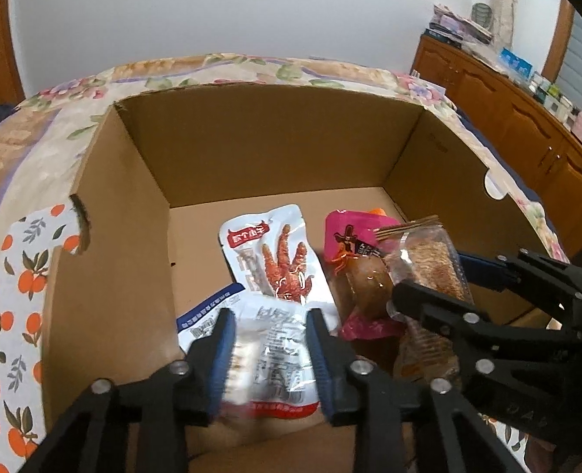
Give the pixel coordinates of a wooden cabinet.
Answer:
[526,125]

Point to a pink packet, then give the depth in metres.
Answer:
(350, 233), 0.223 metres

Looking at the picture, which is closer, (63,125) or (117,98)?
(63,125)

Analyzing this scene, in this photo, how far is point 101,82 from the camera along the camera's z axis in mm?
489

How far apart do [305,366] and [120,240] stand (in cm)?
13.9

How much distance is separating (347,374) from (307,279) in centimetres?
13.6

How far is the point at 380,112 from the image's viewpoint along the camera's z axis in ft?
0.801

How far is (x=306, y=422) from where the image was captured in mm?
157

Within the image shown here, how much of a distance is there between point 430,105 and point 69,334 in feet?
3.259

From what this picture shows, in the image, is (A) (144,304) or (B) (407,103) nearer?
(A) (144,304)

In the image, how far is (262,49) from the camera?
1.276 metres

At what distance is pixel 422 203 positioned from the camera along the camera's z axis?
28.0cm

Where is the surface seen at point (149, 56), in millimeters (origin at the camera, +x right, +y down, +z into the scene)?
(-760, -1023, 1084)

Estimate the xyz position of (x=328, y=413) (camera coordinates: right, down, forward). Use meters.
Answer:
(0.012, 0.053, 0.068)

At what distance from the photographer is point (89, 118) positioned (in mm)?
399

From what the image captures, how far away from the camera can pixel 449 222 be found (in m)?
0.247

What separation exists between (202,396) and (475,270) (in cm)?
16.3

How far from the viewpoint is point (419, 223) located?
149 mm

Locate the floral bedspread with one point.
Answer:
[4,202]

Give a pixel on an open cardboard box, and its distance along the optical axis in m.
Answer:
(135, 229), 0.160 m

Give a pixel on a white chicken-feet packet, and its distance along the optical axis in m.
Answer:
(274, 256), 0.220 m

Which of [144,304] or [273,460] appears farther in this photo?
[144,304]
